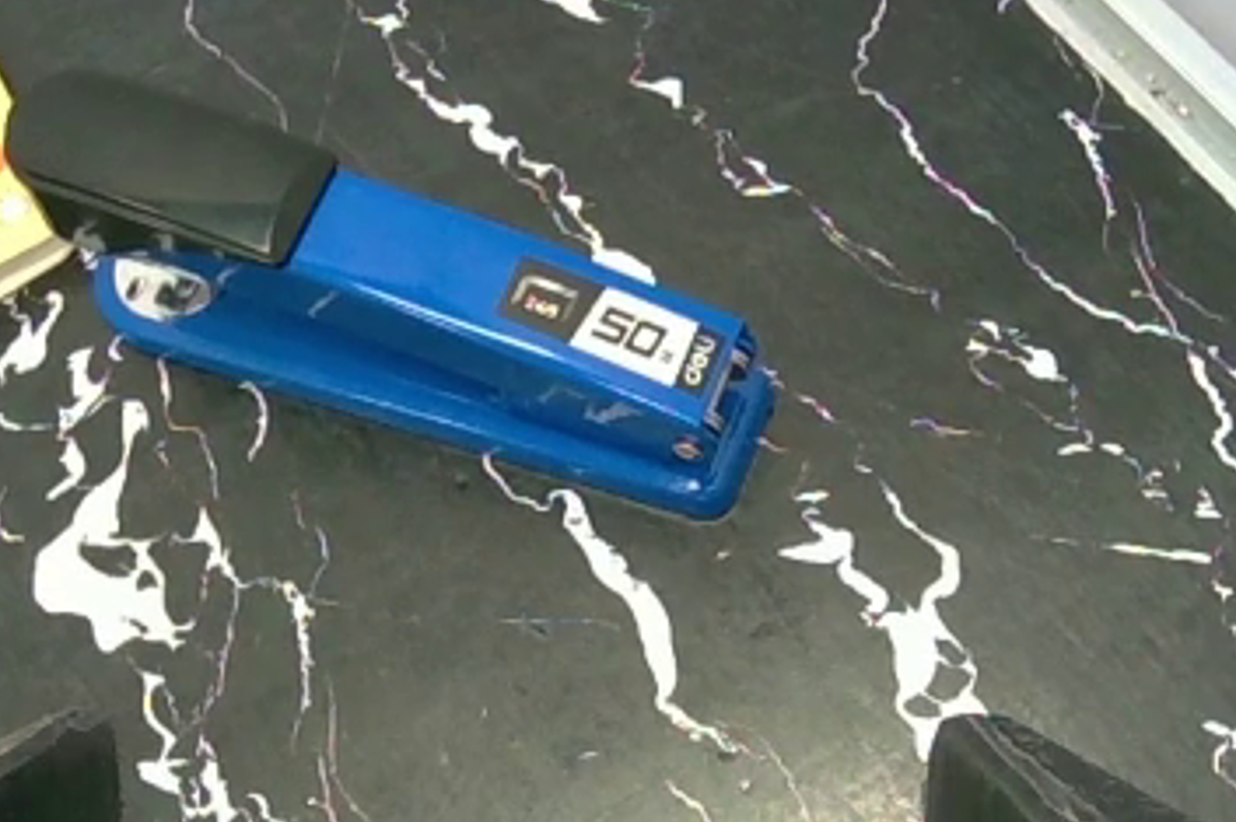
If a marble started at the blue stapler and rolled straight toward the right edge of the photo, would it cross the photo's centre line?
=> Yes
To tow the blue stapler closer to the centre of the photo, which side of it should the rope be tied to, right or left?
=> Right
